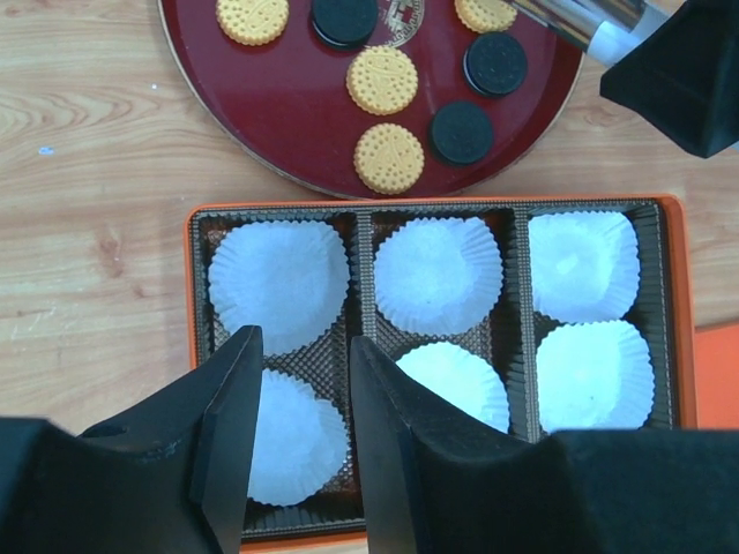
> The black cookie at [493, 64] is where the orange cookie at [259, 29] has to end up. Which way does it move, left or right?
right
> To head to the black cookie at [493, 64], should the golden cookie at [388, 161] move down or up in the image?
up
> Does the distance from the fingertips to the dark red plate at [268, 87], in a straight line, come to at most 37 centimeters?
yes
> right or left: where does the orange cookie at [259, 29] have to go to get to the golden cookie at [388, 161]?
right
